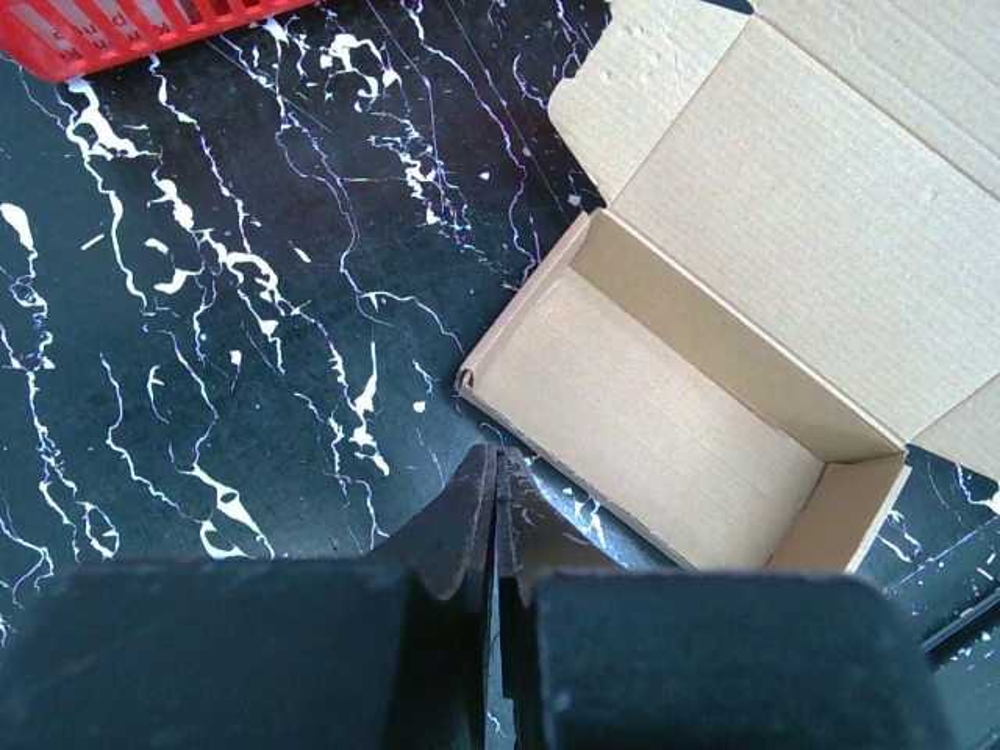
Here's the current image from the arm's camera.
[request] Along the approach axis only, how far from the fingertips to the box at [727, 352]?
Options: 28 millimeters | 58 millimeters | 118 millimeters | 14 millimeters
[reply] 118 millimeters
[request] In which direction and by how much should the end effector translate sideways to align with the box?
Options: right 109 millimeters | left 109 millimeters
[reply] right 109 millimeters
